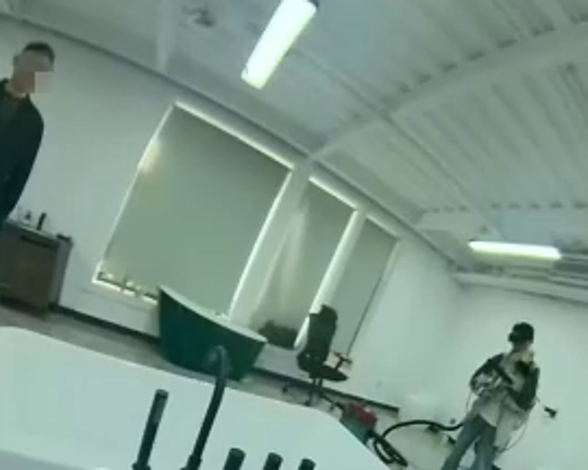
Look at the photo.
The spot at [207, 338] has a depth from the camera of 322.2 centimeters.
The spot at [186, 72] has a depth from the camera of 365.7 centimeters.
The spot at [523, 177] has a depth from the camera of 272.6 centimeters.
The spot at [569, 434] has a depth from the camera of 252.9 centimeters.
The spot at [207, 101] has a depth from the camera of 407.6 centimeters.
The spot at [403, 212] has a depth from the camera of 454.7 centimeters.
